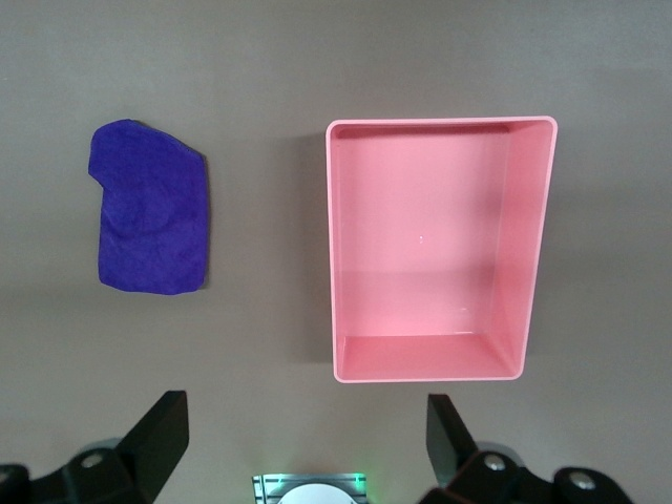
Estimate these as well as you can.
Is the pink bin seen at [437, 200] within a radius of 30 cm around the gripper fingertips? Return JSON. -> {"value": false}
